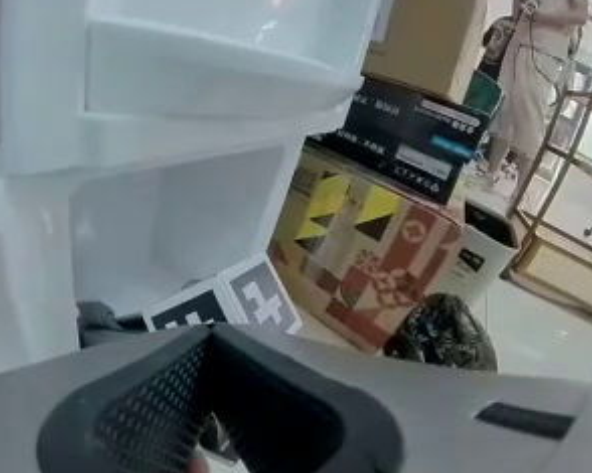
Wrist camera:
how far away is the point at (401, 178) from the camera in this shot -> About 18.2 in.
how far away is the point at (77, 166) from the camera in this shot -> About 3.6 in.
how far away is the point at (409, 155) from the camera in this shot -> About 17.5 in.
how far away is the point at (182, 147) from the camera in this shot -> About 5.2 in.
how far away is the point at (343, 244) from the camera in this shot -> About 19.5 in.
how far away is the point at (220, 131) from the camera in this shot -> About 5.8 in.
